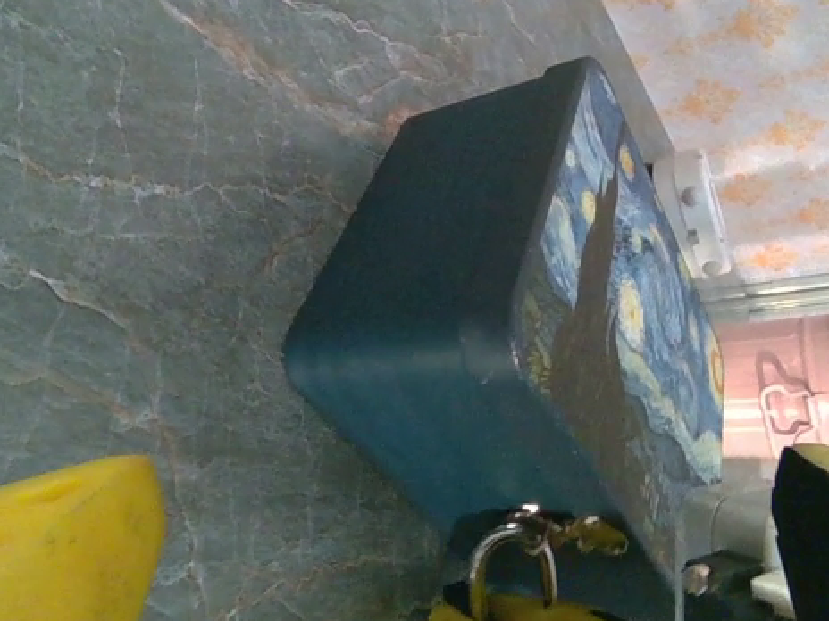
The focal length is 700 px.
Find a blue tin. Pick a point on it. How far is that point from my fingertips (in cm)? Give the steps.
Where the fingertips would meet: at (471, 484), depth ≈ 9.4 cm
Blue tin: at (436, 313), depth ≈ 16.3 cm
Forward = object depth − fingertip depth = 16.3 − 9.4 = 6.9 cm
Right of the fingertips ≈ -0.7 cm
Down from the fingertips ≈ -1.4 cm
Distance = √(forward² + right² + down²) = √(6.9² + (-0.7)² + (-1.4)²) = 7.1 cm
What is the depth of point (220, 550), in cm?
16.6
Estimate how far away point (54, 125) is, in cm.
15.0
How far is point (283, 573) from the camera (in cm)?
18.1
